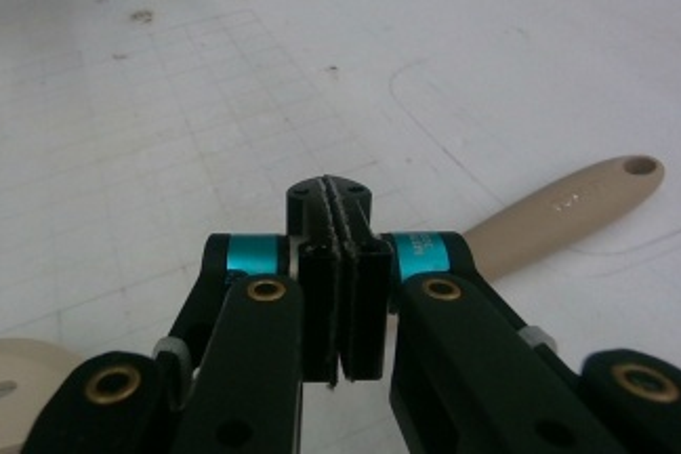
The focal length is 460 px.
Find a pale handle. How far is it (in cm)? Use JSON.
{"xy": [591, 196], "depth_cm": 16.4}
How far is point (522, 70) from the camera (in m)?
0.249
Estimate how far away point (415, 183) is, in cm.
19.7
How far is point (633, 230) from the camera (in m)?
0.172
